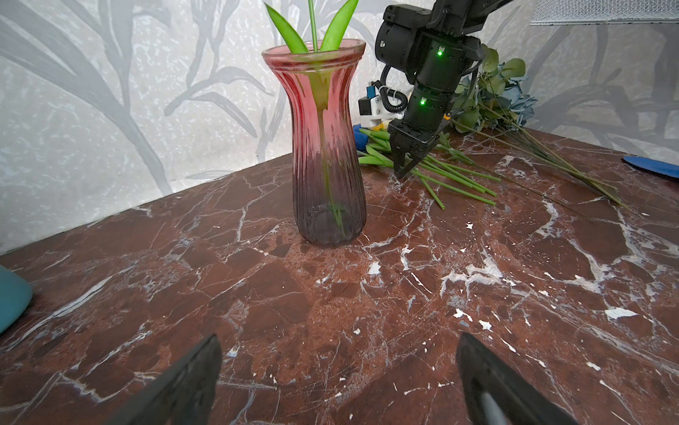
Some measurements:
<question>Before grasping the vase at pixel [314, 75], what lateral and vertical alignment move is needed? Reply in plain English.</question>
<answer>0.7 in to the left and 3.7 in up to line up with the vase at pixel [314, 75].</answer>
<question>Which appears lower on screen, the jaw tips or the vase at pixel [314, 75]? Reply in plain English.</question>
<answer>In the 2D image, the jaw tips appear lower than the vase at pixel [314, 75].</answer>
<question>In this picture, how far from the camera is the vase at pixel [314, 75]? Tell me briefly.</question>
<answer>Approximately 8.3 in.</answer>
